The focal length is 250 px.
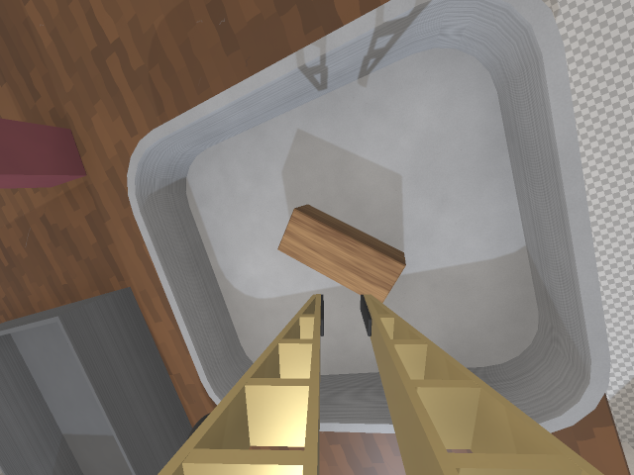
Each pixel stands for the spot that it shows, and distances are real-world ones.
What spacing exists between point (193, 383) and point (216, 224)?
8.06 inches

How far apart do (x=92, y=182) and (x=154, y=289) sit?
13.4 centimetres

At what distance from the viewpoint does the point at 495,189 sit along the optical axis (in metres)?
0.16

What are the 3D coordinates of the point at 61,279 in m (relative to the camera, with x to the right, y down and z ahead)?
(-0.335, 0.055, 0.327)

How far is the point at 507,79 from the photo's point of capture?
137 millimetres

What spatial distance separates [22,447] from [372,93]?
669 mm

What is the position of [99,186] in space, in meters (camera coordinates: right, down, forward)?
(-0.236, -0.055, 0.270)

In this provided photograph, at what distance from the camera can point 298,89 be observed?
16.2cm

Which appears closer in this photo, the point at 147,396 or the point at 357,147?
the point at 357,147

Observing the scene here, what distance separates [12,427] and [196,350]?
1.416 ft

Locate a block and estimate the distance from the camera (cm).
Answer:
(342, 252), 17.0 cm

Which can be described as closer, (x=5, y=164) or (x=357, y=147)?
(x=357, y=147)

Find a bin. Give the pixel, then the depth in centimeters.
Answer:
(409,171), 17.7 centimeters

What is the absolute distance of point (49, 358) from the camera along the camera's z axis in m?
0.37

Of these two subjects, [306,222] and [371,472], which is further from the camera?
[371,472]

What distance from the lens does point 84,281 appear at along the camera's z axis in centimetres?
31.4

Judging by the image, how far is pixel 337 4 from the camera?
0.17 meters

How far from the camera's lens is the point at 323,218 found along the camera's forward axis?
183 mm

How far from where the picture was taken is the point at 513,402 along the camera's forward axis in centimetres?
15.8
